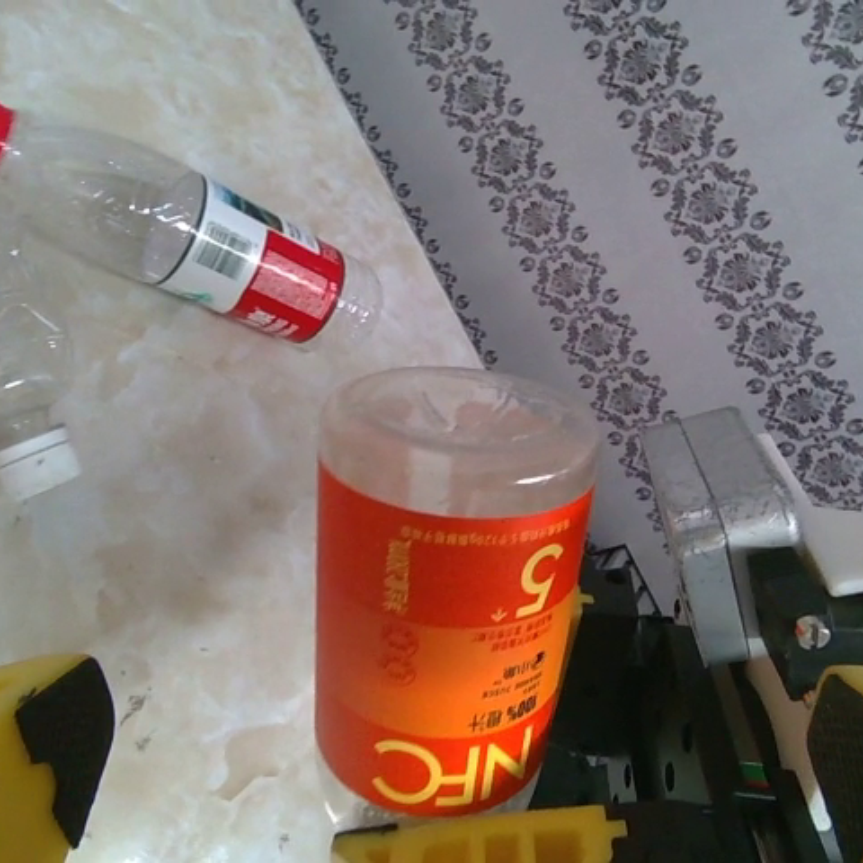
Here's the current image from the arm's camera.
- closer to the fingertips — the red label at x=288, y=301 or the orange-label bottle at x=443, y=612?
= orange-label bottle
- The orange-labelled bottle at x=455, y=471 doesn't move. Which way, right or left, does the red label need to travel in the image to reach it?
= right
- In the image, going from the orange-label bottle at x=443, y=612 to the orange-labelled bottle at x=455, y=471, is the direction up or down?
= up
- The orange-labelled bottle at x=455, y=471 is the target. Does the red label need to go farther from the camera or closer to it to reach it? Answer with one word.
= closer
